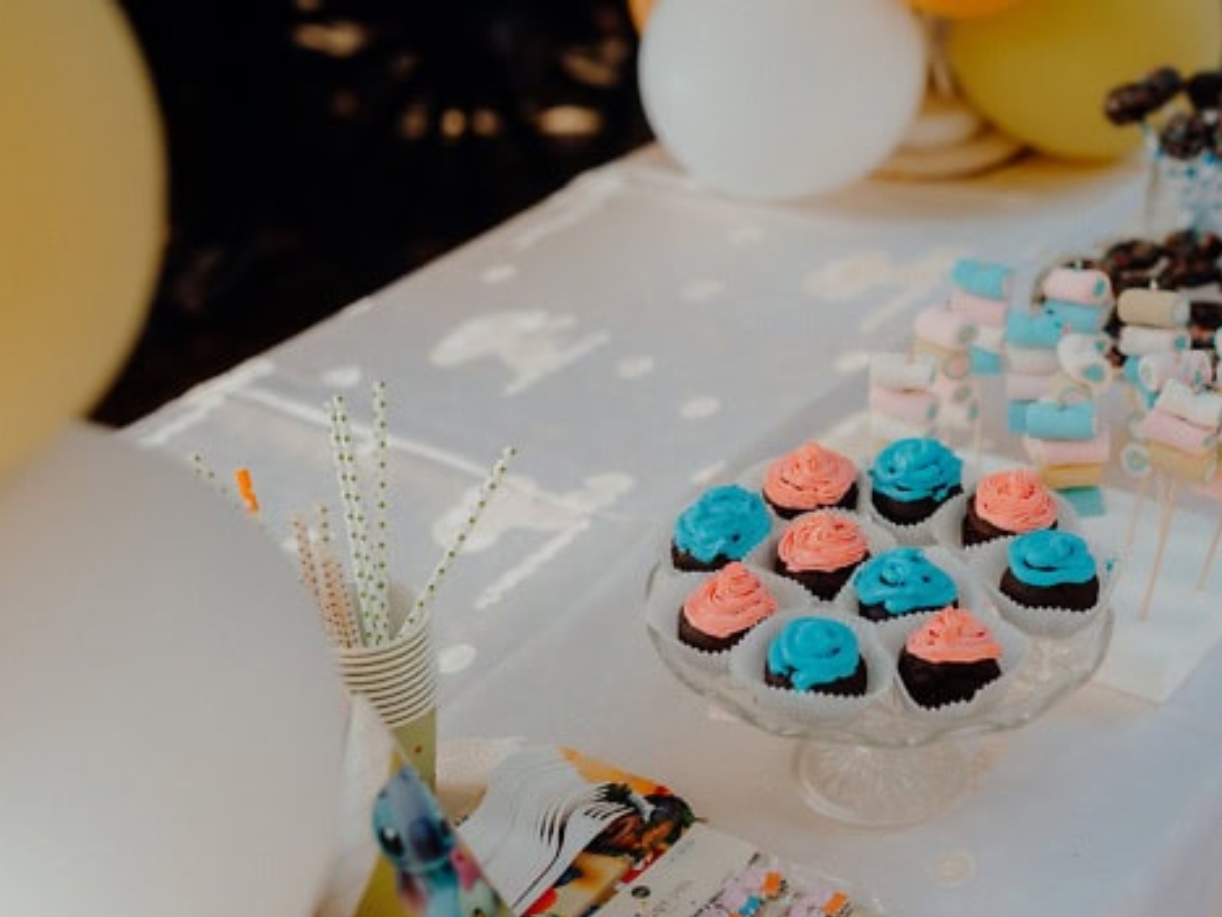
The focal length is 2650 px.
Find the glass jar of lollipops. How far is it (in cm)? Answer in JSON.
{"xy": [1194, 147], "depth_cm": 225.6}
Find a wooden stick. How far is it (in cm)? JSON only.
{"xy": [1160, 547], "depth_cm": 179.2}
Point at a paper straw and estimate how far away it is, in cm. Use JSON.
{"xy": [379, 513], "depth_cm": 161.2}
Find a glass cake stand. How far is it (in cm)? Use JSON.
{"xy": [894, 730], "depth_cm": 157.5}
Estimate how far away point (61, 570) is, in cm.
114.4
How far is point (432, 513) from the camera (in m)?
2.004
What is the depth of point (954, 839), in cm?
162.5
